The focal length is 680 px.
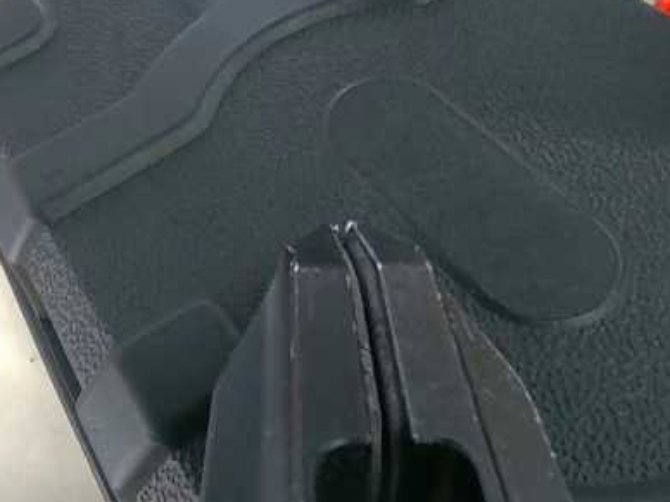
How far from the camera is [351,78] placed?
13.2 cm

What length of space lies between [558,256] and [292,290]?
5.1cm

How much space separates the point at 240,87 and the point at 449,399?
8.6 cm

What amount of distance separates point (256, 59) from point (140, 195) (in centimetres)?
3.9

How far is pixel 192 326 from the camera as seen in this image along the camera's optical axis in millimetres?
103

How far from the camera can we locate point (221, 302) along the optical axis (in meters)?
0.105

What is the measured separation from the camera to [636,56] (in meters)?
0.132

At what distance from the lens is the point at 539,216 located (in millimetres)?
109

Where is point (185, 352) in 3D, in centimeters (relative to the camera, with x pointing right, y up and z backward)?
(-2.2, -1.5, -10.1)

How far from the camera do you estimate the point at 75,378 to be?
11.6 cm

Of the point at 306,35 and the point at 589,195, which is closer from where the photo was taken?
the point at 589,195

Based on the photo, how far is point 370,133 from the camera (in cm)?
12.2

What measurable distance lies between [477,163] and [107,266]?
2.55 inches

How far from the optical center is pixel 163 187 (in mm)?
118

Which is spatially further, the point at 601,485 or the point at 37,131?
the point at 37,131

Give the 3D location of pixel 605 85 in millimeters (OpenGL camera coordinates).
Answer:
(50, 31, -127)

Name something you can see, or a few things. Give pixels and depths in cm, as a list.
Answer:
- lid (427, 106): 12.6 cm

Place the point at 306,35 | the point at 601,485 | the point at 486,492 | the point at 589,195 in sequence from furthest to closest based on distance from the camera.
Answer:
the point at 306,35 > the point at 589,195 > the point at 601,485 > the point at 486,492
